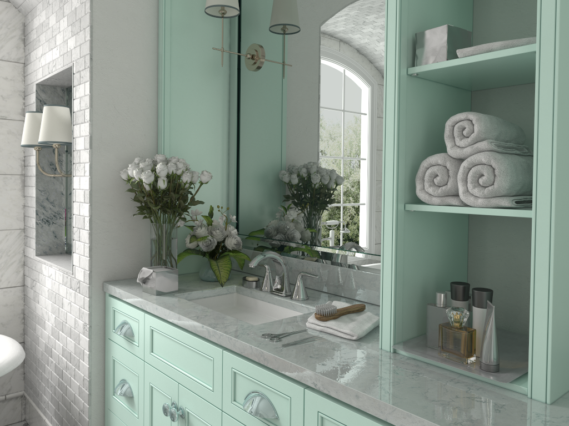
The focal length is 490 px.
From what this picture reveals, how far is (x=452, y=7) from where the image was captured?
1664 mm

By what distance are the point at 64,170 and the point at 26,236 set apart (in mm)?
525

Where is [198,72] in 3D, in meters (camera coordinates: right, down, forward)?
(-0.48, -0.67, 2.73)

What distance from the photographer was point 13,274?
329 centimetres

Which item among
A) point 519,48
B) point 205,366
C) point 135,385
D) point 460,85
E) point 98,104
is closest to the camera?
point 519,48

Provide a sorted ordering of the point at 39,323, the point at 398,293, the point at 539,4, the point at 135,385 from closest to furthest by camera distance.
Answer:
the point at 539,4 < the point at 398,293 < the point at 135,385 < the point at 39,323

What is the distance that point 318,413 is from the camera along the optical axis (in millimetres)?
1333

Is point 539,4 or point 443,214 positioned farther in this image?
point 443,214

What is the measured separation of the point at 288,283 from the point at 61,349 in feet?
4.69

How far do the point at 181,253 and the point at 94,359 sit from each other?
26.5 inches

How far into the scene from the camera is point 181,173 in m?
2.34

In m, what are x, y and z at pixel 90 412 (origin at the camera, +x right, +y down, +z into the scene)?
(-0.96, 1.09, 2.44)

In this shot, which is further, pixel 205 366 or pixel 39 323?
pixel 39 323

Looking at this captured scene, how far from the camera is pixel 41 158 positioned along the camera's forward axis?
312 centimetres

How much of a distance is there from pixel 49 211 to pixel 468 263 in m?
2.58

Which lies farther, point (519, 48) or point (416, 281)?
point (416, 281)

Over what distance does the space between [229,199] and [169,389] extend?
3.89ft

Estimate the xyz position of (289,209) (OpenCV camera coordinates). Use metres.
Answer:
(0.03, 0.09, 2.50)

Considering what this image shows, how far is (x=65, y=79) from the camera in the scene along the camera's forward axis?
9.65ft

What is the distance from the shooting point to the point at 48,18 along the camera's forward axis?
2894mm

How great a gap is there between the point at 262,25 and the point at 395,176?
152cm

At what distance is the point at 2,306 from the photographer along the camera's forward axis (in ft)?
10.7

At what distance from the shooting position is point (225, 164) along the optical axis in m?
2.87
